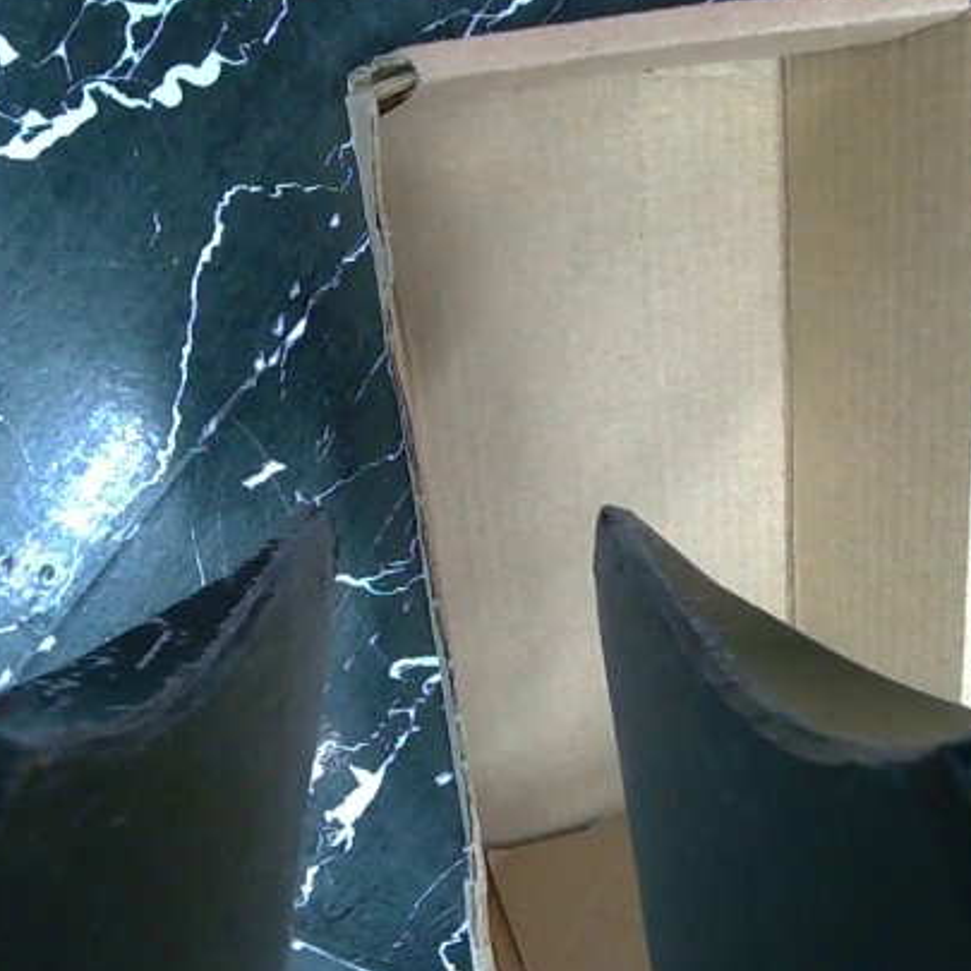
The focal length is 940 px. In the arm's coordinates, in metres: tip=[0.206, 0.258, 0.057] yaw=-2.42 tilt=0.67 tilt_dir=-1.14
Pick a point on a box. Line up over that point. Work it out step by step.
Box: pixel (845, 284)
Going straight down, the gripper lands at: (420, 460)
Gap right in the picture: about 0.084 m
Gap up in the picture: about 0.034 m
Picture right, in the arm's axes = (cos(yaw), sin(yaw)) = (cos(-2.42), sin(-2.42)) = (-0.751, -0.661)
Picture up, in the arm's axes = (-sin(yaw), cos(yaw)) = (0.661, -0.751)
Move = gap right * picture right + gap up * picture up = 0.084 * (-0.751, -0.661) + 0.034 * (0.661, -0.751) = (-0.041, -0.081) m
New position = tip + move = (0.206, 0.258) + (-0.041, -0.081) = (0.165, 0.177) m
Distance to move = sqrt((-0.041)^2 + (-0.081)^2) = 0.091 m
Lined up already (within 0.02 m)? 0.091 >= 0.02, so no
